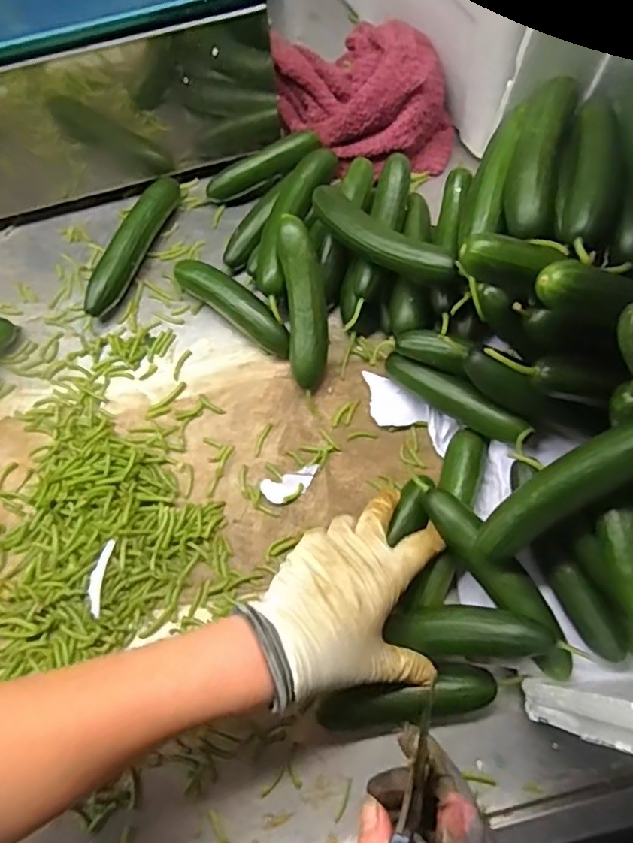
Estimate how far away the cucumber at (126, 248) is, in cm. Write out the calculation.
Edges: (171, 177), (89, 315)
Actual span: about 15.1 cm
Span in the image = sqrt((171 - 89)^2 + (315 - 177)^2) = 161 px
Focal length: about 570 px
Distance = focal length * actual span / span in the image = 570 * 15.1 / 161 = 53.5 cm
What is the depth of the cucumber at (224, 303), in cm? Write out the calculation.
Edges: (177, 262), (289, 346)
Actual span: about 12.6 cm
Span in the image = sqrt((289 - 177)^2 + (346 - 262)^2) = 140 px
Distance = focal length * actual span / span in the image = 570 * 12.6 / 140 = 51.3 cm
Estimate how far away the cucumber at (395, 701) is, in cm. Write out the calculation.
Edges: (316, 716), (495, 679)
Actual span: about 12.5 cm
Span in the image = sqrt((495 - 316)^2 + (716 - 679)^2) = 183 px
Distance = focal length * actual span / span in the image = 570 * 12.5 / 183 = 38.9 cm
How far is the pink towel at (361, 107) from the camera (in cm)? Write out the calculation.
Edges: (277, 95), (445, 95)
Actual span: about 16.4 cm
Span in the image = 445 - 277 = 168 px
Distance = focal length * actual span / span in the image = 570 * 16.4 / 168 = 55.6 cm
